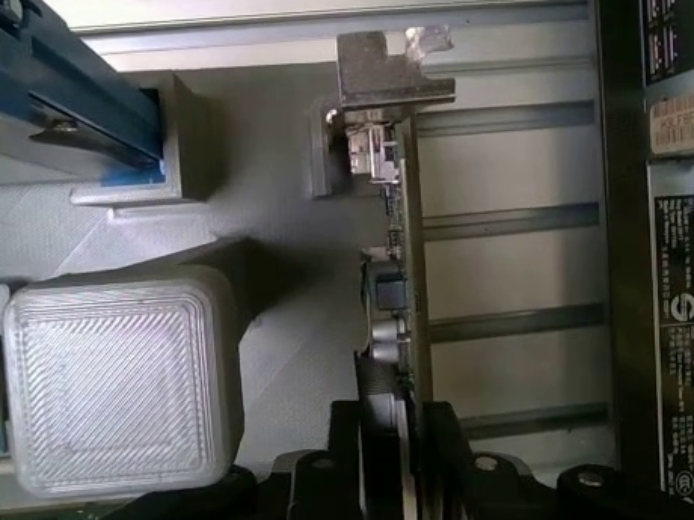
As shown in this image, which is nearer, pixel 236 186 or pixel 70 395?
pixel 70 395

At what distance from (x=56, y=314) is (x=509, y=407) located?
19.3cm

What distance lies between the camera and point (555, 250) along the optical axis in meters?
0.23

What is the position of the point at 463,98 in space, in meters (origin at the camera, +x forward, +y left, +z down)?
(0.223, -0.044, -0.061)

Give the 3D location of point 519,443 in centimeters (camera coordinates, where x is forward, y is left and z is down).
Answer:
(23.3, -6.7, 7.1)

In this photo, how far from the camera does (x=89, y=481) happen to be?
77 mm

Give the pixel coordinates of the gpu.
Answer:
(396, 247)

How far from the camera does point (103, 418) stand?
0.08 m

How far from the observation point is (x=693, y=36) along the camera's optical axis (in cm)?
17.9

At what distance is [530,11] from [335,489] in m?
0.19

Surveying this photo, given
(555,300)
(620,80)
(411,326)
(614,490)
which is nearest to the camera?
(614,490)

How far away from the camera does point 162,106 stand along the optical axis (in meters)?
0.17

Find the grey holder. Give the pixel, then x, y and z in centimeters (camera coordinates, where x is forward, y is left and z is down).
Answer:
[181, 142], at (17.8, 5.0, -3.6)

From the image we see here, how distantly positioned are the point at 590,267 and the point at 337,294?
0.10 metres

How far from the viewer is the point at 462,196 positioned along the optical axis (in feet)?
0.74

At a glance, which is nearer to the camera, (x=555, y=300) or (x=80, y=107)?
(x=80, y=107)

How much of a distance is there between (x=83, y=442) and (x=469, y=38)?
19.7cm

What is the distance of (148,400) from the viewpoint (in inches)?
3.01

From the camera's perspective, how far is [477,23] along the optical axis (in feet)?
0.72
